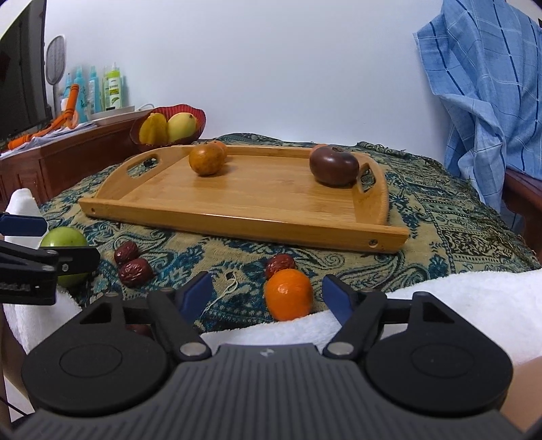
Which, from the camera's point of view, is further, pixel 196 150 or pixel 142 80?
pixel 142 80

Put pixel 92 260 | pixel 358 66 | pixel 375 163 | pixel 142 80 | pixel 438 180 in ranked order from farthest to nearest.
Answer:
pixel 142 80 → pixel 358 66 → pixel 438 180 → pixel 375 163 → pixel 92 260

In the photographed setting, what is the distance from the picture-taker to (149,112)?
0.663 m

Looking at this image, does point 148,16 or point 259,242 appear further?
point 148,16

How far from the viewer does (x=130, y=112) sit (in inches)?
25.08

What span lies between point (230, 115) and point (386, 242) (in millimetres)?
718

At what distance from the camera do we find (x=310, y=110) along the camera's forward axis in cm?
72.0

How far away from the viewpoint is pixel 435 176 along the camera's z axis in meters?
0.415

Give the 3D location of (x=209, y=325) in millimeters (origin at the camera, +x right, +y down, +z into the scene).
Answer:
(-41, 76, 159)

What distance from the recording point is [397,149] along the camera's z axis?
0.704 meters

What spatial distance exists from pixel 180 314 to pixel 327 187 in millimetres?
269

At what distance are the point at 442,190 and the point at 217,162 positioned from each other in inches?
14.25

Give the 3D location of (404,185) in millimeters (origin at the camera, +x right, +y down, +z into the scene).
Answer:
(207, -46, 345)

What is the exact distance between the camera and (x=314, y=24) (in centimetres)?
59.1

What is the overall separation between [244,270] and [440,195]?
0.320m

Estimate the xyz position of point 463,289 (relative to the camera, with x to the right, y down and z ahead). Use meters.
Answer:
(0.146, 0.056, 0.142)

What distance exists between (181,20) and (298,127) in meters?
0.582

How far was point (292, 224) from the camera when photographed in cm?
20.8

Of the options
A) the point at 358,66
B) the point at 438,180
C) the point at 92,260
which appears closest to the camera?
the point at 92,260

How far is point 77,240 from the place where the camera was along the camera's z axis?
0.178m

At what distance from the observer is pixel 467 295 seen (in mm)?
136

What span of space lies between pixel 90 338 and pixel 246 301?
135 millimetres

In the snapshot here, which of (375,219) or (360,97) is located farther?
(360,97)
